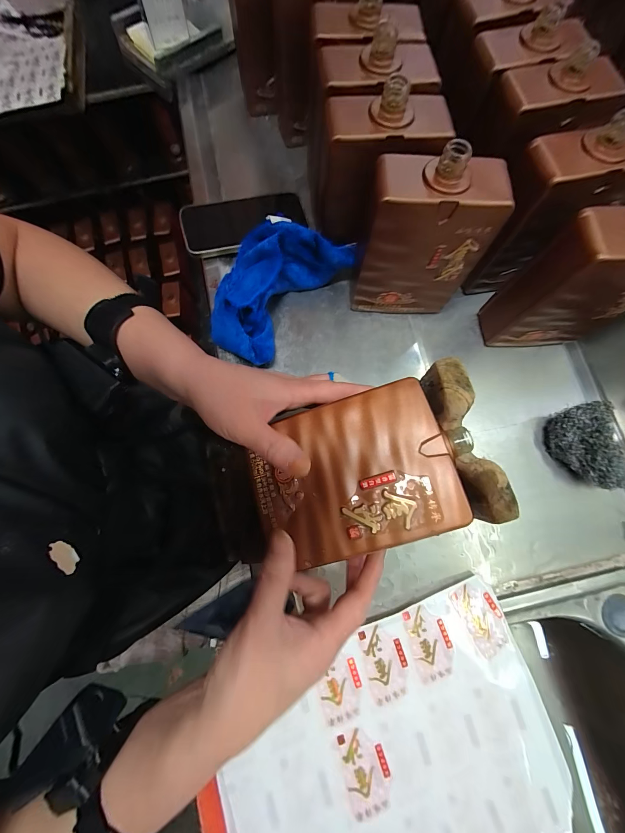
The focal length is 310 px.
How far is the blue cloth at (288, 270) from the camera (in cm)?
35.4
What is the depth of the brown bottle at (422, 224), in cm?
31.4
